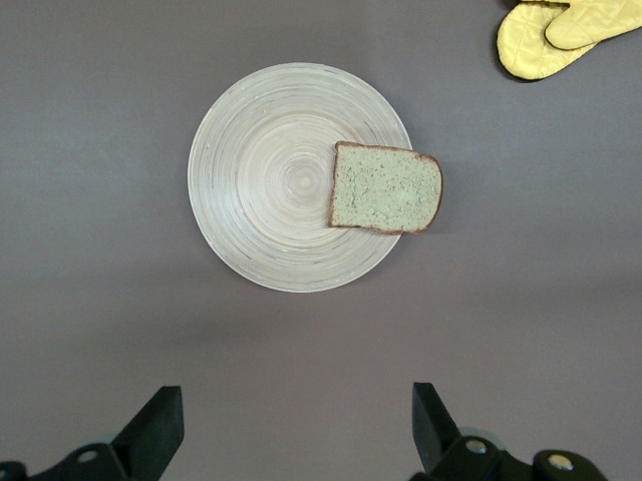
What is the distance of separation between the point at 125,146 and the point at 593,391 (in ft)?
2.571

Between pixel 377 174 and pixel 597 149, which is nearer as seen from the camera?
pixel 377 174

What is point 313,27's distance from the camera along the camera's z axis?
526 millimetres

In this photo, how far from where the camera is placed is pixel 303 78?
502mm

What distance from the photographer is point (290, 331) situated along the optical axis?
0.585 meters

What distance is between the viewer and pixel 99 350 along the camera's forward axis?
0.591 meters

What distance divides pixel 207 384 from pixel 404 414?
309 mm

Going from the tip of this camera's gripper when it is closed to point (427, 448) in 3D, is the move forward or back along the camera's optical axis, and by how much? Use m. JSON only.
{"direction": "back", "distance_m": 0.037}

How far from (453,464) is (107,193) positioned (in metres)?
0.591

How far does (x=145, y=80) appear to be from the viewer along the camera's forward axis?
536mm

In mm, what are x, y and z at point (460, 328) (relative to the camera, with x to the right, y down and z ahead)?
(204, 124, 578)

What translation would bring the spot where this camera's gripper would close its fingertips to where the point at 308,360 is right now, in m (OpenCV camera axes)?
(-0.014, 0.113, 0.426)

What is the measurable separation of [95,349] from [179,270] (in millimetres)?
184

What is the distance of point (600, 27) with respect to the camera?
49.0 cm

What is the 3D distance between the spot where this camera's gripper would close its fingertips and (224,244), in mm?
398

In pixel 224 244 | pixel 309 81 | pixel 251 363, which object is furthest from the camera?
pixel 251 363

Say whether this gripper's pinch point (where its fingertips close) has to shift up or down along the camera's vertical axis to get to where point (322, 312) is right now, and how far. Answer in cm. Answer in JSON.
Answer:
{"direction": "down", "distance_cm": 3.8}

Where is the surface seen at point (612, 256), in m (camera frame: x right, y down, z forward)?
(0.418, 0.016, 0.558)

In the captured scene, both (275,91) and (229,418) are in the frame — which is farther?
(229,418)

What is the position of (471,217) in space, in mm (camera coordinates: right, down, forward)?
(212, -39, 556)

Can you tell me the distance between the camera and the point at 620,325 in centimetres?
57.3

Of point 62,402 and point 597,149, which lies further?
point 62,402

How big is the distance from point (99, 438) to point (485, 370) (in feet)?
2.006

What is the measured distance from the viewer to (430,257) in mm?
566

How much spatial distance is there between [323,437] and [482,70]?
0.588m

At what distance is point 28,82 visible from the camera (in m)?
0.537

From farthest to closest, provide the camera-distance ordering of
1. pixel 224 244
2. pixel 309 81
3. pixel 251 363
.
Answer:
1. pixel 251 363
2. pixel 224 244
3. pixel 309 81
